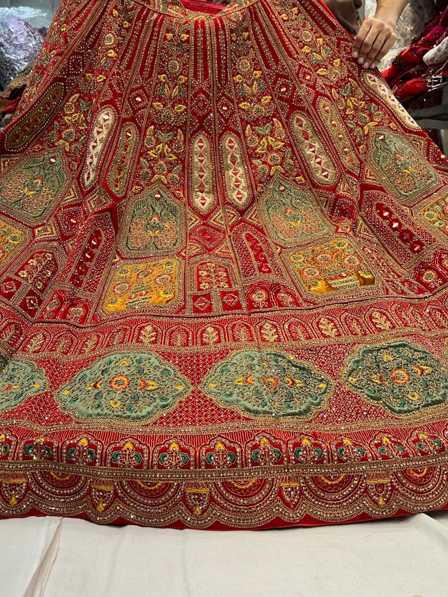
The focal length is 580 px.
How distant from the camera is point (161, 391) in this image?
815mm

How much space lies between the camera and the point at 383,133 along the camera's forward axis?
1.18m

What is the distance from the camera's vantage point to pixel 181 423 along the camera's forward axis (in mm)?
768

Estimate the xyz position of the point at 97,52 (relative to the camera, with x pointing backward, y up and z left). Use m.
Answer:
(-1.16, 0.50, 0.26)

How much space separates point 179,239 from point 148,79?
0.36m

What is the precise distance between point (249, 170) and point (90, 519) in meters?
0.74

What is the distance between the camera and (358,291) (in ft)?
3.28

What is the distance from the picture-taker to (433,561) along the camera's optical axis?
64cm

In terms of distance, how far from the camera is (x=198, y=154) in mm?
1188

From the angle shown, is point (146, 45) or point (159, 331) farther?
point (146, 45)

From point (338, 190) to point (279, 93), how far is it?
25 cm

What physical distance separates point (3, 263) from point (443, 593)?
0.79 metres

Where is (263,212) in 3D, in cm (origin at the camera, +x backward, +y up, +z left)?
(-114, 17, -8)

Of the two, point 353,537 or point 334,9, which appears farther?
point 334,9

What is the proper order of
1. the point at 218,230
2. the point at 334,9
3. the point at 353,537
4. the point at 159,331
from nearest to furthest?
the point at 353,537, the point at 159,331, the point at 218,230, the point at 334,9

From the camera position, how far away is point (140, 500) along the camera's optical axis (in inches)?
27.7

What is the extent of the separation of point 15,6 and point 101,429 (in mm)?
4387

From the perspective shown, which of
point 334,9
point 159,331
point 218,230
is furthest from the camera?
point 334,9

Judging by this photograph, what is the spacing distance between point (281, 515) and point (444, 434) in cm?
24

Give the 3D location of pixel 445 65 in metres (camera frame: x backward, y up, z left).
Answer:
(-1.83, 0.73, -0.69)

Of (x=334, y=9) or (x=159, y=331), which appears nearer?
(x=159, y=331)

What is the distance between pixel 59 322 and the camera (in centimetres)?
94

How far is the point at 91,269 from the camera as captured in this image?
1.04m
